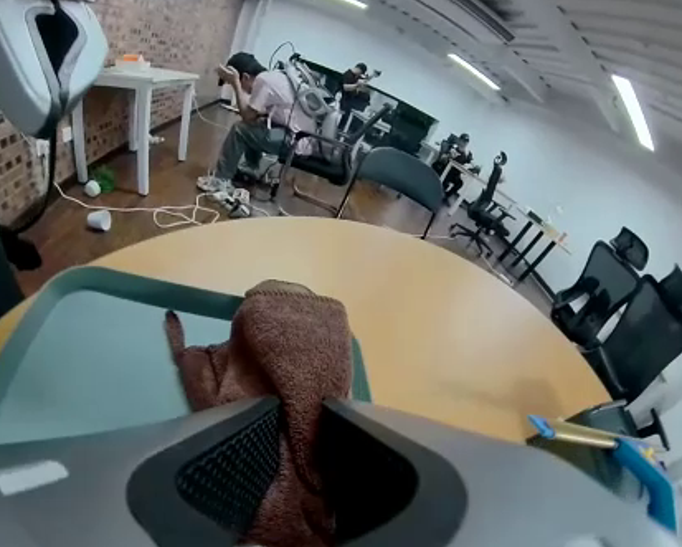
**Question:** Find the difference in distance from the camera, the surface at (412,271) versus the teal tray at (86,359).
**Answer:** 9.8 inches

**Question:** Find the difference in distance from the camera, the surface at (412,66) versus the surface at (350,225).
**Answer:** 130.0 inches

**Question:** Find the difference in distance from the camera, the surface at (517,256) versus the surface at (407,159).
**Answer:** 89.6 inches

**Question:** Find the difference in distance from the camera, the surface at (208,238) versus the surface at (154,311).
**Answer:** 3.2 inches

